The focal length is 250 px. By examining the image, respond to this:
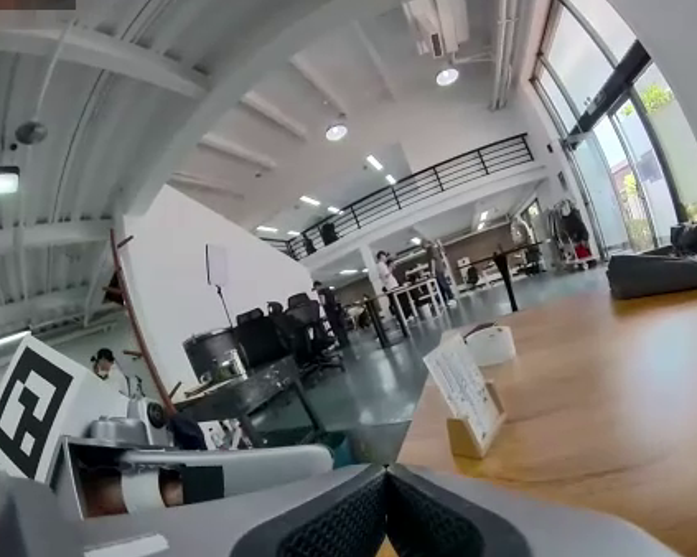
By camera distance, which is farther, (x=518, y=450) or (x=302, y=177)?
(x=302, y=177)

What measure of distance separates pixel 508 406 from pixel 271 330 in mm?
2867

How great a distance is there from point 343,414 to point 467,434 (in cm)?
165.9

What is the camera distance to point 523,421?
0.806ft

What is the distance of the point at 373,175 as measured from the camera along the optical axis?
21.082ft

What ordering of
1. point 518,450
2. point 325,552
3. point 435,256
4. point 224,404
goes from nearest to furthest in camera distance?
point 325,552, point 518,450, point 224,404, point 435,256

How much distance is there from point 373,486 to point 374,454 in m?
1.563

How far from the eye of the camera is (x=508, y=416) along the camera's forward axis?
271mm

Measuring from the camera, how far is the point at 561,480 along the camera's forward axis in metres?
0.130

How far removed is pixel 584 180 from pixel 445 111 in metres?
3.477

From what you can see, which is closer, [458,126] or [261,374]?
[261,374]

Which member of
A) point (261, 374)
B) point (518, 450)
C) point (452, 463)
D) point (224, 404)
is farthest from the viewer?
point (261, 374)

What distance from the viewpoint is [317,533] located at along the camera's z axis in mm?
50

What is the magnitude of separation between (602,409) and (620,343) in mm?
239

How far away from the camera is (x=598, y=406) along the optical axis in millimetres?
191

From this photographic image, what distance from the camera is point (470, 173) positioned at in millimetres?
5567

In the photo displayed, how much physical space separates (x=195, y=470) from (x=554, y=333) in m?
0.702

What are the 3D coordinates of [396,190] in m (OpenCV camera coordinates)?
(1.150, -2.254, 6.262)

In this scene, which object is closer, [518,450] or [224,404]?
[518,450]

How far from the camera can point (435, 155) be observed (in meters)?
5.958

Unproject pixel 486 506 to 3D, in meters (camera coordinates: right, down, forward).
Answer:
(0.040, 0.066, 0.046)

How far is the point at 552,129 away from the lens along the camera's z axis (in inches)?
150.35

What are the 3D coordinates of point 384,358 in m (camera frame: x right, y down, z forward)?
(0.427, 0.957, 2.861)
